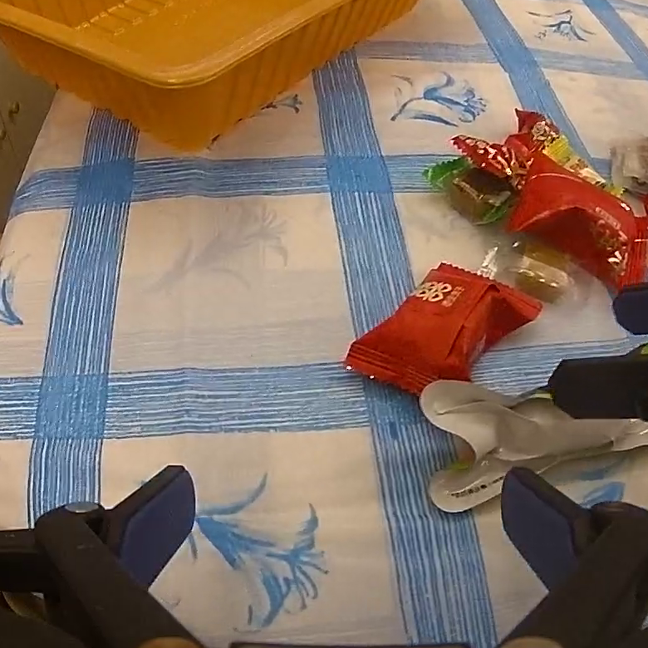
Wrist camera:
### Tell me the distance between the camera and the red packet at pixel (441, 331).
212 millimeters

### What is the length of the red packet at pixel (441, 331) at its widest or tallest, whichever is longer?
57 millimeters

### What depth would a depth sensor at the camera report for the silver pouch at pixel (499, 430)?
200 millimeters

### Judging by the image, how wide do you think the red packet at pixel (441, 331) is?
34 millimeters

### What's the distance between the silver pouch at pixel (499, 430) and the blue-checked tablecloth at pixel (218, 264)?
130 millimeters

